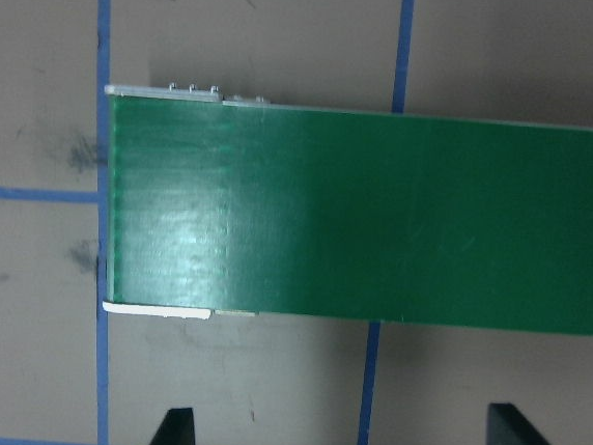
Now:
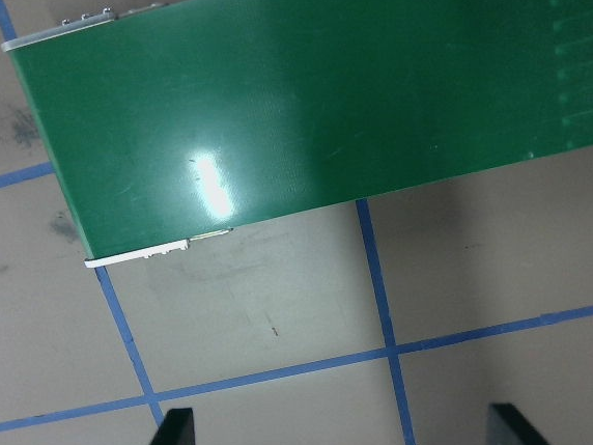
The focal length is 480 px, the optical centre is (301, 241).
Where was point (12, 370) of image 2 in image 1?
out of view
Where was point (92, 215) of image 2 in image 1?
[129, 262]
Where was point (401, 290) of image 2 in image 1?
[385, 411]
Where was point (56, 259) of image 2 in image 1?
[61, 285]
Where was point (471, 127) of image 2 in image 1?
[500, 289]
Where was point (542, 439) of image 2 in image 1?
on the gripper
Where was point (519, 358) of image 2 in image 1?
out of view
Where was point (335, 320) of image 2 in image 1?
[314, 421]
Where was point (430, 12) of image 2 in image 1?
[493, 184]
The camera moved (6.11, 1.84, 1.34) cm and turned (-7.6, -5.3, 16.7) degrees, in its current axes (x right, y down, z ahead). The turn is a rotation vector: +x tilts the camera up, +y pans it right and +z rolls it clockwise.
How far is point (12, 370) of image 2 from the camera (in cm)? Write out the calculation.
Same point in image 1: out of view, so can't triangulate
Depth ≈ 47.1 cm
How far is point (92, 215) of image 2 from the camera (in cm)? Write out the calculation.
Same point in image 1: (129, 262)
Lens distortion: small
Corrected for the turn = (129, 262) rotated by (7.6, 5.3, -16.7) degrees = (181, 240)
Parallax in x = 181 − 92 = 89 px
Pixels from centre = 181 − 301 = -120 px
Depth = (focal length × move right − pixels from centre × move ahead) / parallax = (480 × 6.11 − (-120) × 1.34) / 89 = (2932.8 − (-160.8)) / 89 = 3093.6 / 89 = 34.8 cm
